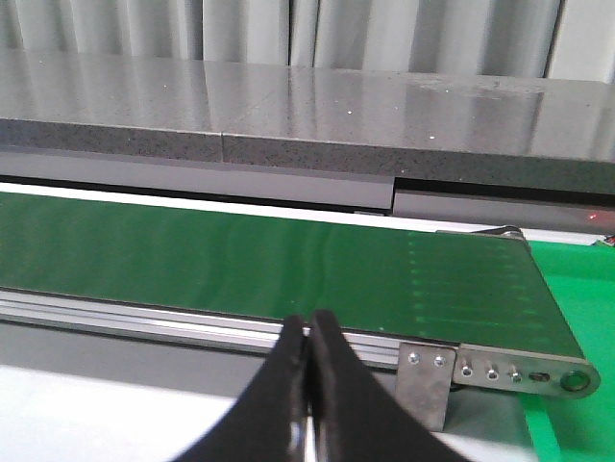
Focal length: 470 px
Would tapping the metal bracket from the left move it closer to the middle of the image?
Answer: no
Hand placement for shoving the metal bracket toward the gripper: right or left side of it, from the camera's view?
Answer: right
